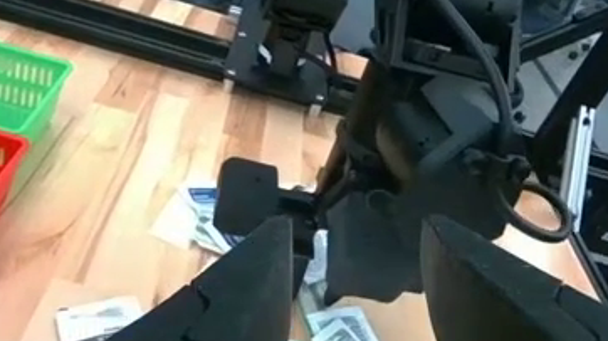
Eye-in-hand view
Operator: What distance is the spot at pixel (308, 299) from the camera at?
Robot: about 431 mm
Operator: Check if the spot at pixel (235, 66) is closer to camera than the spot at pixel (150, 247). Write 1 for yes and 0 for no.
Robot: 0
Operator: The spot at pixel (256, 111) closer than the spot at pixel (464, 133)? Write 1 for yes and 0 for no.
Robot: 0
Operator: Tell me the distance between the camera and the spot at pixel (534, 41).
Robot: about 604 mm
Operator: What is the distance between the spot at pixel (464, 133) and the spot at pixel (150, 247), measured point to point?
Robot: about 269 mm
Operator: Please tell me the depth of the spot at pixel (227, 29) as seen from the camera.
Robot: about 746 mm
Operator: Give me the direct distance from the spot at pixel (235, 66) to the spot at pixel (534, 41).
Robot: about 343 mm
